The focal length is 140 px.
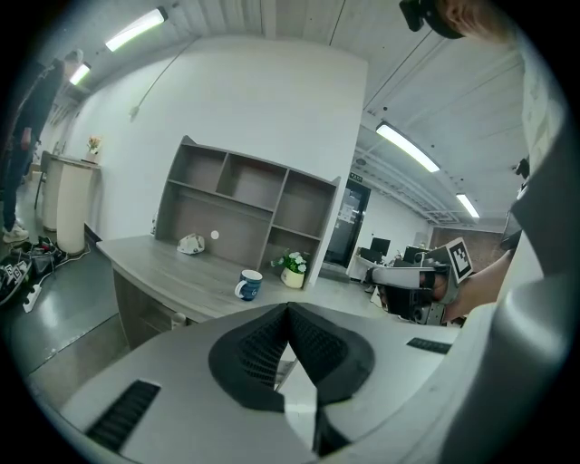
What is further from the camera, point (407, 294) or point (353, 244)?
point (353, 244)

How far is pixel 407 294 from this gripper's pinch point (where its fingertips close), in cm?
19.8

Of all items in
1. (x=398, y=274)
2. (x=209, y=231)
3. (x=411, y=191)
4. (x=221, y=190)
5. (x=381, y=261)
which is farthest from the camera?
(x=411, y=191)

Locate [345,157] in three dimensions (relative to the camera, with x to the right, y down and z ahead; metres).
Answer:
(0.347, -0.476, 0.781)

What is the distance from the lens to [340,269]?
12.323ft

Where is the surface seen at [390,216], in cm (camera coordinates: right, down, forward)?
(321.4, -49.8, 388.6)

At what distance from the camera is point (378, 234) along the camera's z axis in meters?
3.900

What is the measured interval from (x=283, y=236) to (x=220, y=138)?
729mm

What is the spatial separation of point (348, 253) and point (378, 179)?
2.313 m

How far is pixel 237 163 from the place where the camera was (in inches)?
27.88

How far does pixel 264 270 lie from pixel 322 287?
8.058 feet

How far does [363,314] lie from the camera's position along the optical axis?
83.39 inches

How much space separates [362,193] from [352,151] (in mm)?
3450

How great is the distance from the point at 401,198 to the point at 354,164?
1999 millimetres

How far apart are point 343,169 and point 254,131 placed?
598 mm

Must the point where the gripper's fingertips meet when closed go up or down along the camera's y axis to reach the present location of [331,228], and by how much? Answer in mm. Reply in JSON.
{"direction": "up", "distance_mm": 68}

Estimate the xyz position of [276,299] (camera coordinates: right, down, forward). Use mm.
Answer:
(-60, 280, 525)

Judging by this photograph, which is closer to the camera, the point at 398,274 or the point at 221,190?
the point at 398,274

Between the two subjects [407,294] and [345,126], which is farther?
[345,126]

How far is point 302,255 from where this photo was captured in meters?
0.799

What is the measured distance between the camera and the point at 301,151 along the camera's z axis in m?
0.751

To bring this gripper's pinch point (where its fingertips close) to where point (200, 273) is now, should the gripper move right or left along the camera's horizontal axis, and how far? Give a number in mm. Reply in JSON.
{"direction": "left", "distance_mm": 393}

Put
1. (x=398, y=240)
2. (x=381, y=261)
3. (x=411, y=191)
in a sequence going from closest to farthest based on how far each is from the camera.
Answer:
(x=381, y=261) < (x=411, y=191) < (x=398, y=240)

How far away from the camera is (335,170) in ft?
2.561

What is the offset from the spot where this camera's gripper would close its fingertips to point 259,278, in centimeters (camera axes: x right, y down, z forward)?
(-11.8, 11.1, 34.5)

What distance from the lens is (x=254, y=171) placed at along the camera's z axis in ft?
2.410

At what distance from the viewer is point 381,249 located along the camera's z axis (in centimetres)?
311.0
